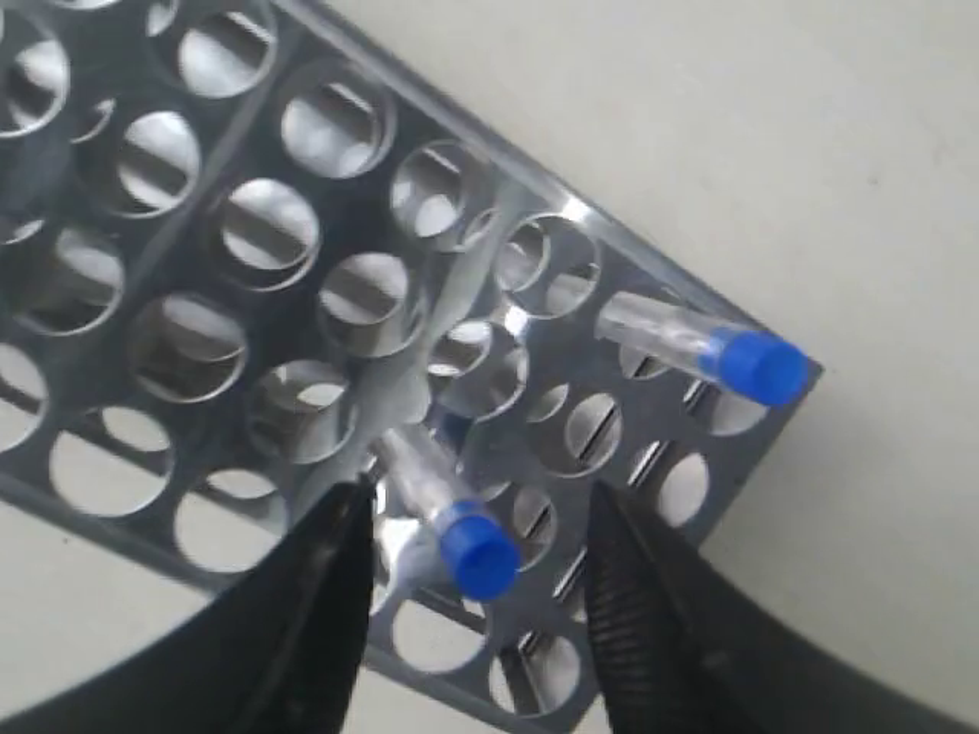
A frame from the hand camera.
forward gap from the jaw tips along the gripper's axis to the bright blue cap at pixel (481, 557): 0.7 cm
